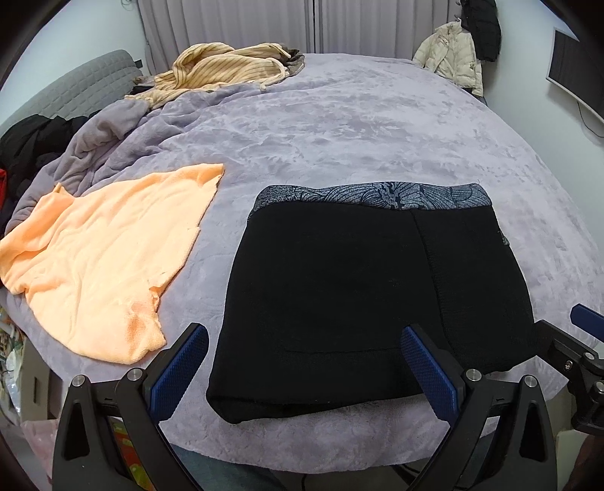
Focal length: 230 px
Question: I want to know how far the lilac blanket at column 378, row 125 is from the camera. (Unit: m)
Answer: In this image, the depth of the lilac blanket at column 378, row 125 is roughly 0.398 metres.

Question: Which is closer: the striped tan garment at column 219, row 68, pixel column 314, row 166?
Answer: Between the striped tan garment at column 219, row 68 and pixel column 314, row 166, the one more in the foreground is pixel column 314, row 166.

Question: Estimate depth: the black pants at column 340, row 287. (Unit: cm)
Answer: The black pants at column 340, row 287 is at a depth of 16.7 centimetres.

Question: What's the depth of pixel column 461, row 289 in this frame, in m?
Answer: From where the picture was taken, pixel column 461, row 289 is about 0.154 metres away.

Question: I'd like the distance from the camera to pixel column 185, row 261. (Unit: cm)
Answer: Pixel column 185, row 261 has a depth from the camera of 24.5 centimetres.

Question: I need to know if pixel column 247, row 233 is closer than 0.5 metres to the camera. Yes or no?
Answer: yes

